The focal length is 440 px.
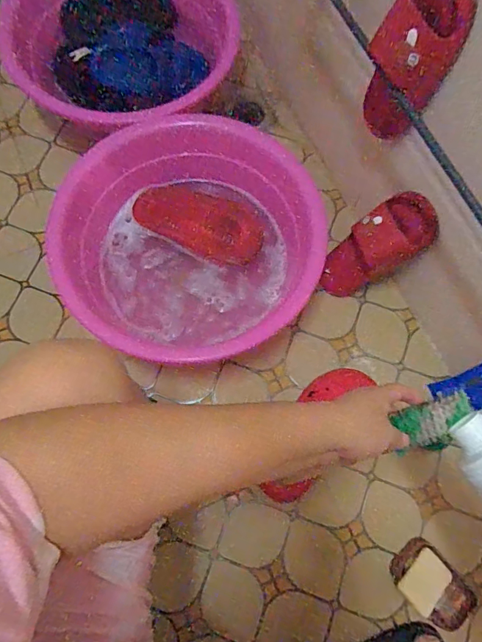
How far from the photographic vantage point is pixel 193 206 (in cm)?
87.7

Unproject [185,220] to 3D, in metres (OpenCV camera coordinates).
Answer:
(-0.109, -0.199, 0.876)

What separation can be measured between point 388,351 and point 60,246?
0.619m

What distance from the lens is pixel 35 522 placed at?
0.827 feet

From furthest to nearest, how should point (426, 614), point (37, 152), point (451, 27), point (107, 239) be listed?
point (37, 152) → point (107, 239) → point (426, 614) → point (451, 27)

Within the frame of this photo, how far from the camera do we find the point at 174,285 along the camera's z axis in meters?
0.827

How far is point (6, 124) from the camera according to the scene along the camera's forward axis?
2.940 ft

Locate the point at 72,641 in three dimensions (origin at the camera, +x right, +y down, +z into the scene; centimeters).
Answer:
(-13.6, 25.9, 34.7)

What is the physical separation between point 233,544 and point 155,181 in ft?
2.214

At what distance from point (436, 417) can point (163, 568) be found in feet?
1.599

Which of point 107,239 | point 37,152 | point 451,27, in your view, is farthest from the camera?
point 37,152

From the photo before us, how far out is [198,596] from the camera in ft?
2.201

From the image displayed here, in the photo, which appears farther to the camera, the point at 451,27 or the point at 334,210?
the point at 334,210

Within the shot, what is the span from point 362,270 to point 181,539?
0.563 meters

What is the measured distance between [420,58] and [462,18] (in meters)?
0.055

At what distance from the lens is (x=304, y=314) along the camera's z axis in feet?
2.738

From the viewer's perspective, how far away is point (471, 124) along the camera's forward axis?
54.5 centimetres

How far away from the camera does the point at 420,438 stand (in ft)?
1.392

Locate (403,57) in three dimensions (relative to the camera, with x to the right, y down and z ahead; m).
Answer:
(0.202, -0.327, 0.553)

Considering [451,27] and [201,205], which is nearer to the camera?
[451,27]

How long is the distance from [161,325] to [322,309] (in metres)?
0.301

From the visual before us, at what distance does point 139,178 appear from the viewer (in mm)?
849

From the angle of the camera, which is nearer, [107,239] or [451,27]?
[451,27]
